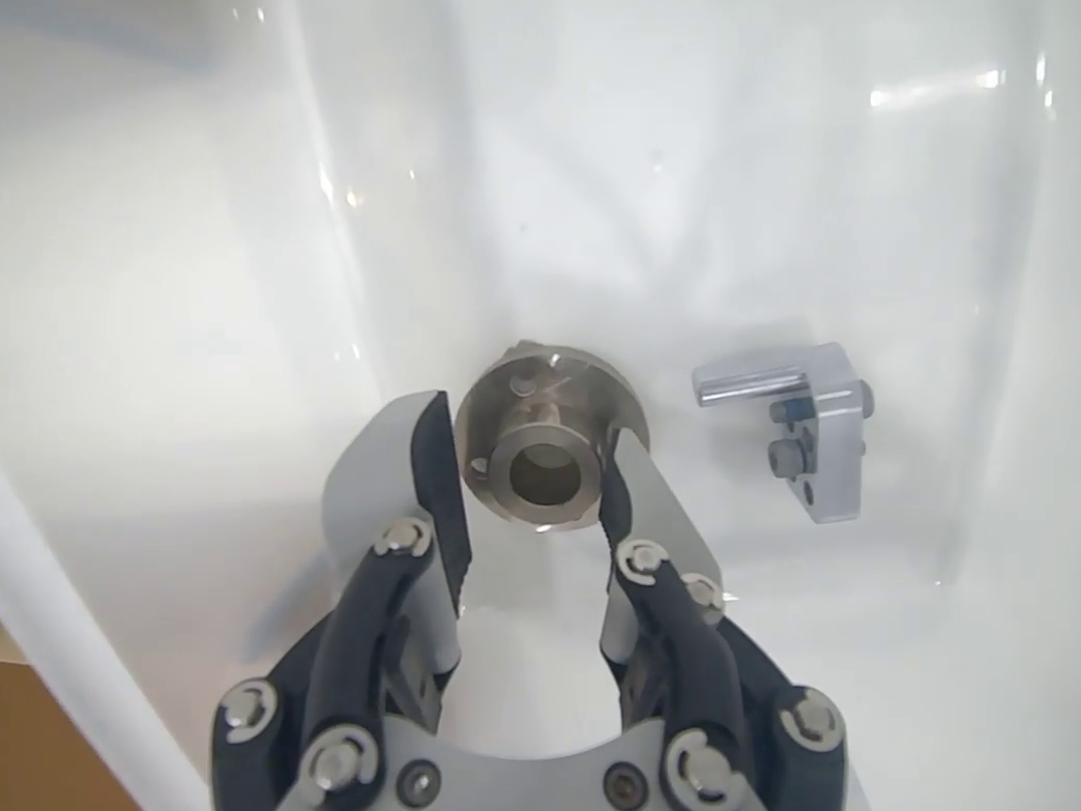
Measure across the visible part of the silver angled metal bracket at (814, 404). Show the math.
Real size ≈ 2.7 cm
Edges: (767, 452), (852, 367)
Size in the image = √((852 - 767)² + (452 - 367)²) = 120 px
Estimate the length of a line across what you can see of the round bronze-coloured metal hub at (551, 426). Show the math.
Real size ≈ 4.7 cm
Edges: (495, 513), (597, 357)
Size in the image = √((597 - 495)² + (513 - 357)²) = 186 px
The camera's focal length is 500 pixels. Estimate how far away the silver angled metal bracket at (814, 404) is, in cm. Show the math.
Depth = focal length × real size / size in the image = 500 × 2.7 / 120 = 11.2 cm
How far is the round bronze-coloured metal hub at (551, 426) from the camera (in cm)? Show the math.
Depth = focal length × real size / size in the image = 500 × 4.7 / 186 = 12.6 cm
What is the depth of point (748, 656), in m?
0.080
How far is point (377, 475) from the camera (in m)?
0.106
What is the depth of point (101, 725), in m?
0.069
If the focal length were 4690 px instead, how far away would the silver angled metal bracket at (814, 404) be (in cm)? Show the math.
Depth = focal length × real size / size in the image = 4690 × 2.7 / 120 = 105.5 cm
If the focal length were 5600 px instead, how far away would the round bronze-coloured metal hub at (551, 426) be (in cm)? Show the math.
Depth = focal length × real size / size in the image = 5600 × 4.7 / 186 = 141.5 cm
